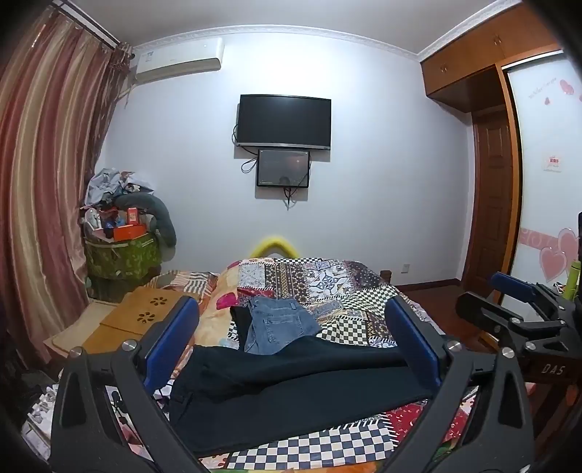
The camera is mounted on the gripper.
Operator: How much farther than point (x=213, y=381) is point (x=214, y=238) from the camera? [m]
Robot: Around 1.36 metres deeper.
Operator: I need to know: is point (x=363, y=176) over 0.7 metres from the camera?
Robot: Yes
Operator: how far away is point (x=357, y=410) from the camera in this shot
[m]
Robot: 0.28 metres.
Operator: Depth of point (x=198, y=131) from the viewer? [m]
Robot: The depth is 1.55 metres.
